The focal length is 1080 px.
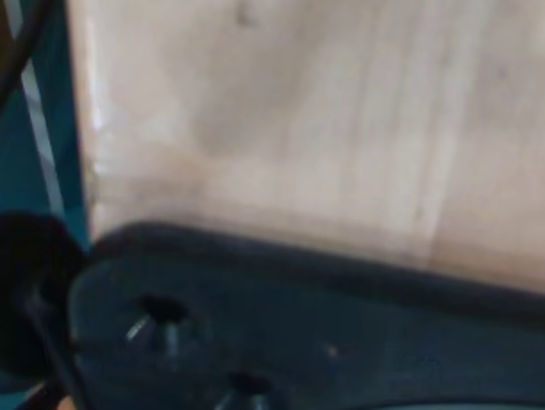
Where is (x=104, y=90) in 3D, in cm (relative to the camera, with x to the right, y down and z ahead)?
(-1.9, -1.3, 12.2)

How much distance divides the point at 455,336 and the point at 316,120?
32 millimetres

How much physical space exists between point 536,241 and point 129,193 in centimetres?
4.8

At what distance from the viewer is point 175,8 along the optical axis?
113 mm

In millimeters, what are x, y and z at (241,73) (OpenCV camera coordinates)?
(-3, -14, 116)

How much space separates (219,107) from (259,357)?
0.036 metres

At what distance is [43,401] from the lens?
23.9 centimetres

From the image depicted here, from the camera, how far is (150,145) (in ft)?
0.412

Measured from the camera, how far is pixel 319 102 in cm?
11.7

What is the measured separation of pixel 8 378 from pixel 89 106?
0.044 metres

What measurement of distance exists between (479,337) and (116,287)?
0.148ft

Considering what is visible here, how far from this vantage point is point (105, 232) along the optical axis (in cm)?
13.6

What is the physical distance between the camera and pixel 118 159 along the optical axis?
0.128 m

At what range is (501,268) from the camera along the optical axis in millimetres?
127

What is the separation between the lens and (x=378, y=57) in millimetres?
111

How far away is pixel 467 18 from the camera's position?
0.107 metres

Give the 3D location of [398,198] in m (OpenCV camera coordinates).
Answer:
(0.014, -0.001, 0.123)
